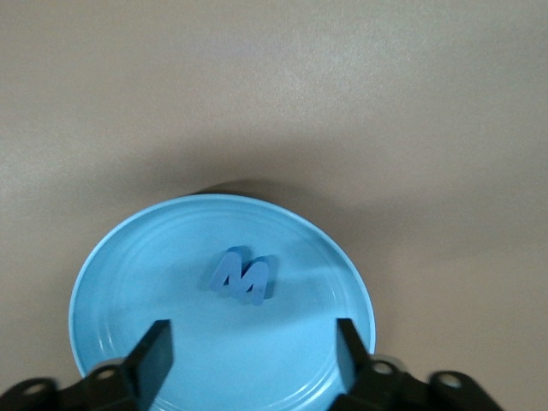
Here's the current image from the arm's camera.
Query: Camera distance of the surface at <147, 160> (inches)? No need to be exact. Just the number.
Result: 8
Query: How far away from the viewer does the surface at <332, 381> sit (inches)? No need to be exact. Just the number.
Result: 9
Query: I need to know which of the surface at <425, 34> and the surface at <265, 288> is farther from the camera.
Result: surface at <265, 288>
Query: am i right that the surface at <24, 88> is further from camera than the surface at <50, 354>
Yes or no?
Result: No.
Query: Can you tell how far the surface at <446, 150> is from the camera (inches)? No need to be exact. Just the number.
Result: 8
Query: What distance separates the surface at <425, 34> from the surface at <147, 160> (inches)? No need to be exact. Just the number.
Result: 7
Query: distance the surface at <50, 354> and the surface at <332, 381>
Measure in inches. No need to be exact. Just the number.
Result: 8
